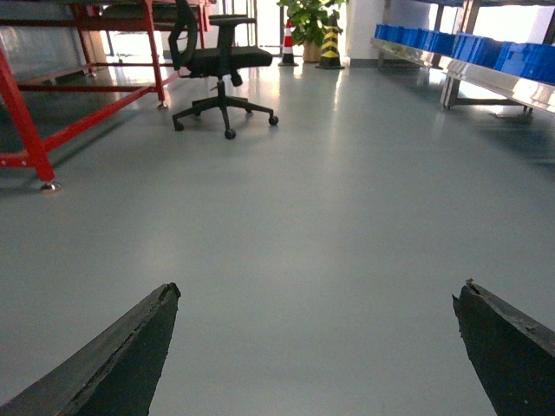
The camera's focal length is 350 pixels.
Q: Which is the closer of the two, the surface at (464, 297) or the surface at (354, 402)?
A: The surface at (464, 297) is nearer.
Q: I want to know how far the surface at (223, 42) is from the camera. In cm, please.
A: The surface at (223, 42) sits about 180 cm away.
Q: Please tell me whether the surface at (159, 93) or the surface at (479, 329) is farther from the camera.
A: The surface at (159, 93) is the farther one.
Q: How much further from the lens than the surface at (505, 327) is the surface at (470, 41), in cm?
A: My estimate is 197 cm.
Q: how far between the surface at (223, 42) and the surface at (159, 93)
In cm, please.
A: Best guess: 95 cm.
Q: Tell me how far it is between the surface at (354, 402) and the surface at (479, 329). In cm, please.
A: Close to 68 cm.
